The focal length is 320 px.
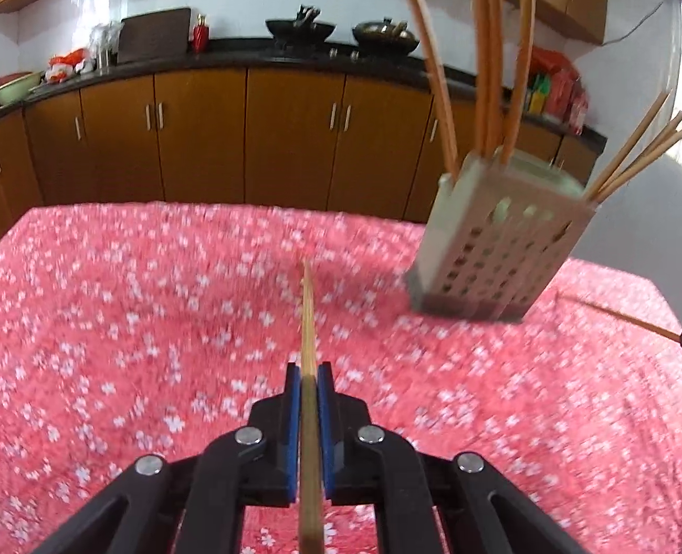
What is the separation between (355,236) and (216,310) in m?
0.168

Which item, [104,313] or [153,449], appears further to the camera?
[104,313]

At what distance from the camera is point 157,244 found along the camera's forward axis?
0.278 meters

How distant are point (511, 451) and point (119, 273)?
1.151 feet

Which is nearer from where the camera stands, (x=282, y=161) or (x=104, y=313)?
(x=104, y=313)

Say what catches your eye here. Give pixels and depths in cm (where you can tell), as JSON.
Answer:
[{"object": "beige perforated utensil holder", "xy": [493, 245], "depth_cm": 22.4}, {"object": "pale bamboo chopstick", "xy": [308, 319]}, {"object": "pink floral tablecloth", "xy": [126, 345], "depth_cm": 19.0}]

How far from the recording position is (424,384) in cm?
21.6

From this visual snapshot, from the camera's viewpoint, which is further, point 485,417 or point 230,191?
point 230,191

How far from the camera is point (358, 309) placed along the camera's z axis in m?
0.261

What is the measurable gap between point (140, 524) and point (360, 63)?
1400mm

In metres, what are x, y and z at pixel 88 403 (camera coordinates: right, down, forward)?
(-0.162, 0.081, 0.149)

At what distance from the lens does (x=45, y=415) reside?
12.9cm

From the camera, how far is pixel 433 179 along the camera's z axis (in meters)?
1.414

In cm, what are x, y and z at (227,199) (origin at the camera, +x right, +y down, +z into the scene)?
(-50.1, -35.1, 134.9)

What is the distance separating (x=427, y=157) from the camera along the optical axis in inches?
52.68

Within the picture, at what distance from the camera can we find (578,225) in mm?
207

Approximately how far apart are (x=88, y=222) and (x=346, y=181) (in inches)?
46.68

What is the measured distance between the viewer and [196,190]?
1.291 m
